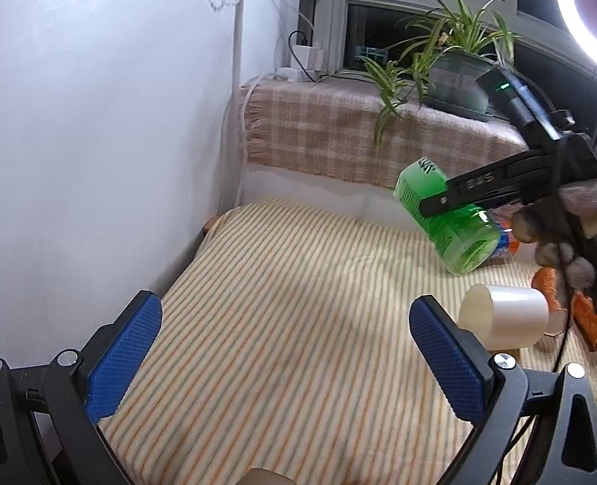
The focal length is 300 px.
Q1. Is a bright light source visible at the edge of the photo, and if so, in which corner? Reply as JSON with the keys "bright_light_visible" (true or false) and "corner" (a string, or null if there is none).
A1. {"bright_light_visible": true, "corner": "top right"}

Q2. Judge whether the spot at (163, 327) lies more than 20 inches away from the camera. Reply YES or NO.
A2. NO

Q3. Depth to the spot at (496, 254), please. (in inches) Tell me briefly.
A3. The estimated depth of the spot at (496, 254) from the camera is 16 inches.

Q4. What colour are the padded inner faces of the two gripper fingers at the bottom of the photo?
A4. The padded inner faces are blue.

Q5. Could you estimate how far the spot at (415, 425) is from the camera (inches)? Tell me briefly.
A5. The distance from the camera to the spot at (415, 425) is 9 inches.

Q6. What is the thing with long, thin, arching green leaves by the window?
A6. It is a potted plant that looks like a spider plant.

